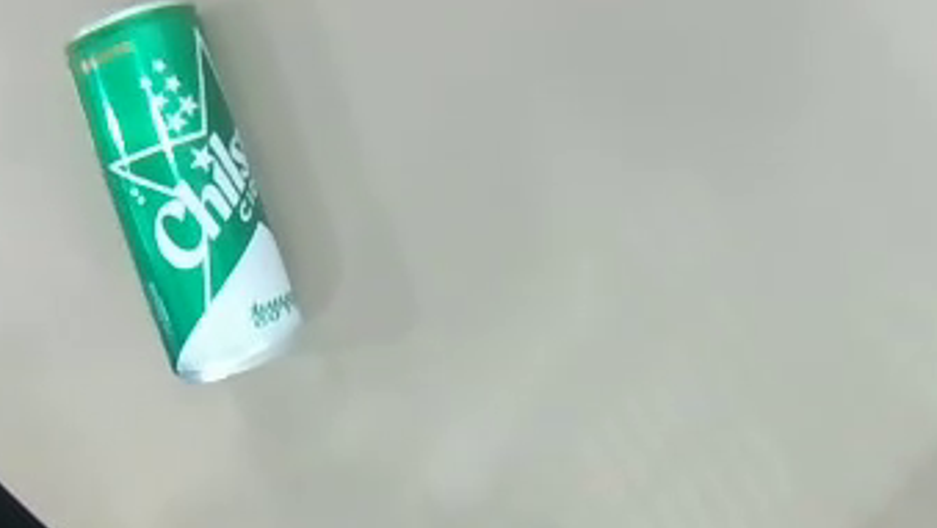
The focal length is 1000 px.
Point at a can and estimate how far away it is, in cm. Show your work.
Location: (172, 158)
Edge pixels: (116, 213), (250, 167)
Apparent size = √((250 - 116)² + (213 - 167)²) = 142 px
Physical size ≈ 5.0 cm
Depth = focal length · physical size / apparent size = 1000 · 5.0 / 142 = 35.2 cm
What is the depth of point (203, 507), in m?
0.415
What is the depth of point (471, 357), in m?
0.371
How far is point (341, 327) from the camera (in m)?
0.378
